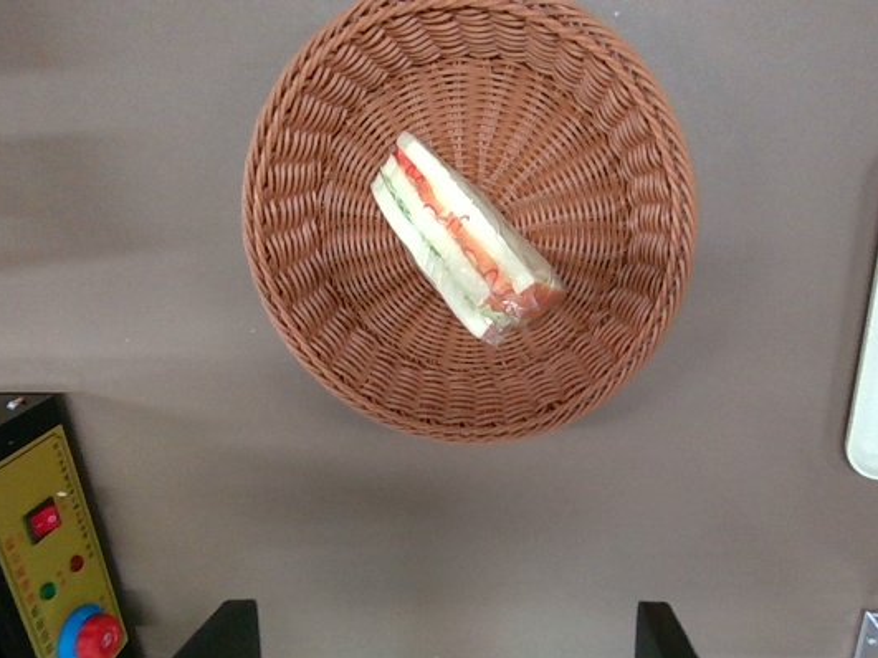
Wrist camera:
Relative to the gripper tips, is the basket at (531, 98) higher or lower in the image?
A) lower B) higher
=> B
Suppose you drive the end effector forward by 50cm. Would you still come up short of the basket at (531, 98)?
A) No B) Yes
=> A
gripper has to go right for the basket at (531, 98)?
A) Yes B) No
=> A
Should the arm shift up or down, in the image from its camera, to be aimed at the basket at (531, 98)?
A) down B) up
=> B
